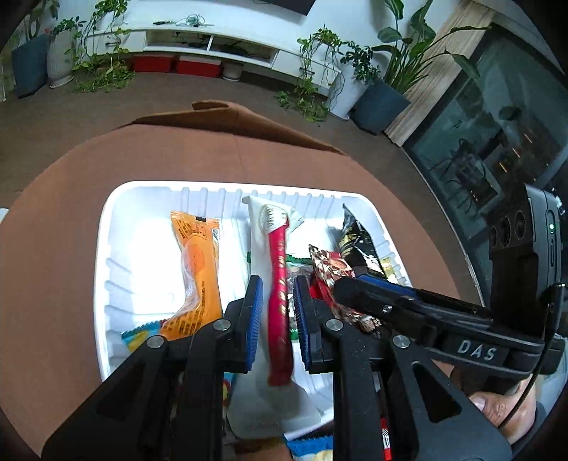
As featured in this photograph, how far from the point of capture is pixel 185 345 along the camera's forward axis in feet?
0.224

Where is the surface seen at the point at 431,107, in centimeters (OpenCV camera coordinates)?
(165.6, -129.8, 165.5)

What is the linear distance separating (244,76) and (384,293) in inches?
75.60

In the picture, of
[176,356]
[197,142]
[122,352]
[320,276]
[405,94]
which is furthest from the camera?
[405,94]

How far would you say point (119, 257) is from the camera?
0.123 metres

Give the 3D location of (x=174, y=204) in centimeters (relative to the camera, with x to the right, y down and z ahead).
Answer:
(-8.5, -1.9, 16.6)

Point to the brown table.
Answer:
(64,199)

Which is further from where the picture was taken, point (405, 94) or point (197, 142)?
point (405, 94)

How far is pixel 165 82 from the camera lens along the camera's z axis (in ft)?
3.718

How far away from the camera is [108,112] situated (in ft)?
2.657

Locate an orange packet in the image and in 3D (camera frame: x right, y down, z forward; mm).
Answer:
(197,270), at (-52, 27, 134)

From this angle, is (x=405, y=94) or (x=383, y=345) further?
(x=405, y=94)

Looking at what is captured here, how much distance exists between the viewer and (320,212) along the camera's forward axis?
23.5 centimetres

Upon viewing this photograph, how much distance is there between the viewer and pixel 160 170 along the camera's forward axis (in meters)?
0.204

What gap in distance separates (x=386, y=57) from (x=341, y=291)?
229.3cm

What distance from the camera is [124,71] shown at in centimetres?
96.2

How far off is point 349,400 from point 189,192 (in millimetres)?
172

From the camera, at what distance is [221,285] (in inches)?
6.53

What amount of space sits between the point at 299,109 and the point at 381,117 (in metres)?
0.829

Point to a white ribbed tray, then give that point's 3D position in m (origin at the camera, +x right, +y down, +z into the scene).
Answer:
(107, 227), at (-0.121, 0.000, 0.121)
